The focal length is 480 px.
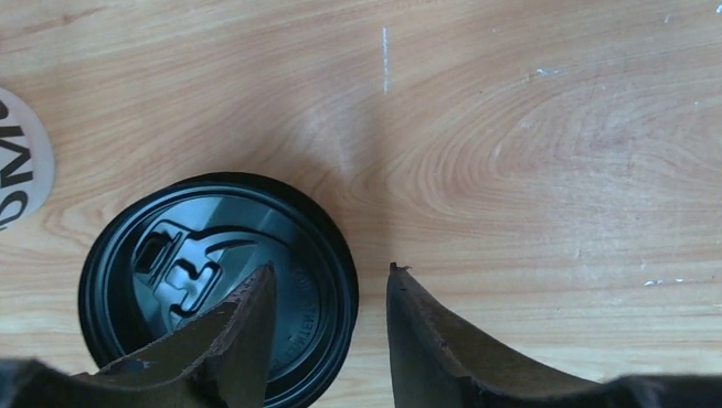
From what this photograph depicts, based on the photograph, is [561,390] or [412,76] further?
[412,76]

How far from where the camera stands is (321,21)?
0.572ft

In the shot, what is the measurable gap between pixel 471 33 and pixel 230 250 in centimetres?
11.1

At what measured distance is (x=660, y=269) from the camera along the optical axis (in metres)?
0.177

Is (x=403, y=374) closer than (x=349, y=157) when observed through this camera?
Yes

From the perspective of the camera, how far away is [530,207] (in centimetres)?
17.9

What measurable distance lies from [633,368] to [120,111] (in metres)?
0.229

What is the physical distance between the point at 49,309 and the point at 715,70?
29.0 centimetres

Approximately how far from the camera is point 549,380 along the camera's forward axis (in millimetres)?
69

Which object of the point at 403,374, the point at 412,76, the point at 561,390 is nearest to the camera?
the point at 561,390

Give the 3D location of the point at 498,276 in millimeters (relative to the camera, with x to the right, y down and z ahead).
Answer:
(53, 28, 187)

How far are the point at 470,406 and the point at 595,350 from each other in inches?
6.09

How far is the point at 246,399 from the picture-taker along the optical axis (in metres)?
0.092

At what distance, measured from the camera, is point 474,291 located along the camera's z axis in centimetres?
18.9

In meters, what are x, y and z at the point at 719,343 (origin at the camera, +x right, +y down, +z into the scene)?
(0.132, 0.052, 0.180)

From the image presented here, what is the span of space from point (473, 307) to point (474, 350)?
10.9cm

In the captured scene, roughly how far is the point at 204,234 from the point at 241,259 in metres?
0.015

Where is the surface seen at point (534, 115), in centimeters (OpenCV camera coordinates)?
(6.1, -3.1, 17.2)

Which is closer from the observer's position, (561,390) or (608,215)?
(561,390)

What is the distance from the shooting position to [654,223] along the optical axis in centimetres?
17.4

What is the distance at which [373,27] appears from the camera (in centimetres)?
17.2

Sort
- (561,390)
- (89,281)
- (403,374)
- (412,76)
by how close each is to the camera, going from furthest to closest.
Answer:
(412,76), (89,281), (403,374), (561,390)

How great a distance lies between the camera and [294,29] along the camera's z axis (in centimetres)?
17.7
